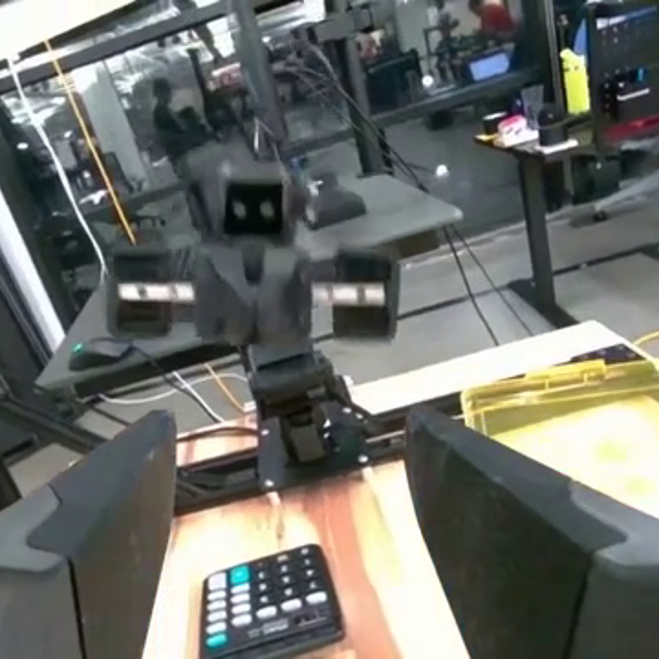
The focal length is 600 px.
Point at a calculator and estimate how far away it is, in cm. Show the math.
Pixel: (273, 619)
Edge pixels: (200, 629), (334, 590)
Span in pixels = √((334 − 200)² + (629 − 590)²) = 140 px
True span ≈ 11.5 cm
Distance = focal length × true span ÷ span in pixels = 600 × 11.5 ÷ 140 = 49.3 cm
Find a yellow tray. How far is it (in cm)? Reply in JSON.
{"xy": [606, 421], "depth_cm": 60.2}
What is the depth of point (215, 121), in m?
3.540
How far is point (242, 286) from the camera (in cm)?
37.8
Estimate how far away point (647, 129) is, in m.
1.996
